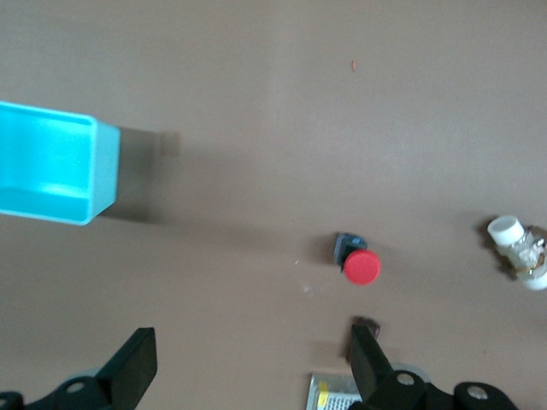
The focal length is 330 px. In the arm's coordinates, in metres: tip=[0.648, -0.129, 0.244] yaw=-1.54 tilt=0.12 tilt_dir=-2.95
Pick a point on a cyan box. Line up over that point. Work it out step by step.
Cyan box: pixel (48, 162)
Spot straight below the gripper: (263, 217)
Offset right in the picture ≈ -0.252 m
Offset up in the picture ≈ 0.072 m
Picture right, in the arm's axes = (cos(yaw), sin(yaw)) = (cos(-1.54), sin(-1.54)) = (0.031, -1.000)
Picture up, in the arm's axes = (-sin(yaw), cos(yaw)) = (1.000, 0.031)
Move = offset right · picture right + offset up · picture up = -0.252 · (0.031, -1.000) + 0.072 · (1.000, 0.031) = (0.064, 0.254) m
Goal = tip + move = (0.648, -0.129) + (0.064, 0.254) = (0.712, 0.125) m
Distance to move = √(0.064² + 0.254²) = 0.262 m
Lined up already (within 0.02 m)? 0.262 ≥ 0.02, so no
